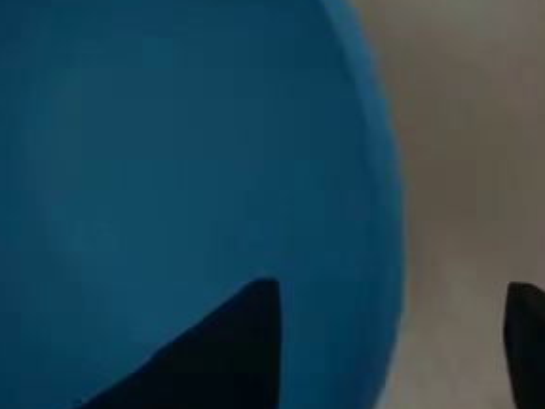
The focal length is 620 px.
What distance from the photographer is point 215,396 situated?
6.9cm

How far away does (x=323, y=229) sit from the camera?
0.139 meters

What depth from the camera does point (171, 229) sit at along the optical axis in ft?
0.521

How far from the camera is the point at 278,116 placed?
142 mm

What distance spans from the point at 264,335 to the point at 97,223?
90 mm

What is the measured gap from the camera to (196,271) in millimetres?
158

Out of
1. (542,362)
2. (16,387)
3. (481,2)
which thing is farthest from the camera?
(16,387)

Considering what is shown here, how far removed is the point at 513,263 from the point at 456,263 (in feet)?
0.045

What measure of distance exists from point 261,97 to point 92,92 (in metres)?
0.045

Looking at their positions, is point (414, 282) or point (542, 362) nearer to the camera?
point (542, 362)

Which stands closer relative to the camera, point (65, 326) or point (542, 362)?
point (542, 362)

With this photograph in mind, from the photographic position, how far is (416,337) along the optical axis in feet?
0.515

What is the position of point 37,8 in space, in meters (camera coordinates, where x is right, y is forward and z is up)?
(-0.056, 0.152, 0.047)

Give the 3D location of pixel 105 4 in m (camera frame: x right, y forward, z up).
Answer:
(-0.039, 0.148, 0.047)

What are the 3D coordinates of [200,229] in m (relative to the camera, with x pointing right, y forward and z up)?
(-0.017, 0.156, -0.006)

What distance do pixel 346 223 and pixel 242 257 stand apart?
0.031m

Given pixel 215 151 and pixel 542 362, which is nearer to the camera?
pixel 542 362

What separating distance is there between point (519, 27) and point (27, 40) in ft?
0.385

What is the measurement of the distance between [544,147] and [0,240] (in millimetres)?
138

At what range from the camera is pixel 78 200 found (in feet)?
0.542

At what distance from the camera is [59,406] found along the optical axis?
161mm

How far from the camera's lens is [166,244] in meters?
0.160

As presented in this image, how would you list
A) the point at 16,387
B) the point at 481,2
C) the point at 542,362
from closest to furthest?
the point at 542,362, the point at 481,2, the point at 16,387
